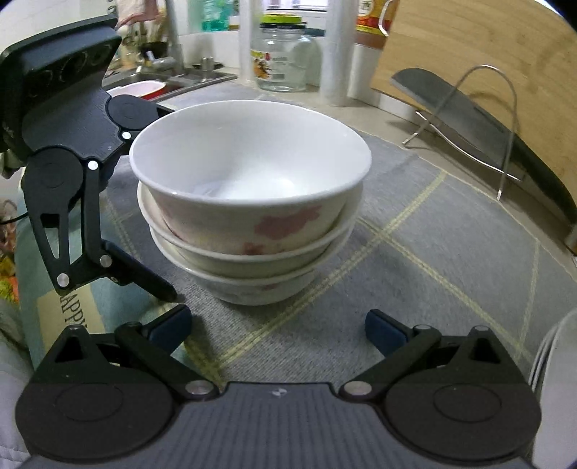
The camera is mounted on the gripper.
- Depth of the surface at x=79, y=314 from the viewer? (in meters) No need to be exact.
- about 0.14 m
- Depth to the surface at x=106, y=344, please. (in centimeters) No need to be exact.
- about 7 cm
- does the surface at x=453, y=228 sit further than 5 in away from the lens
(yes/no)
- yes
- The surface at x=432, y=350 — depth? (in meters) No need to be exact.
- about 0.07 m
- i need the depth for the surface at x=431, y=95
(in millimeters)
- about 251 mm
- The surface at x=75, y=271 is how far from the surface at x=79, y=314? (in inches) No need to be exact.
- about 2 in
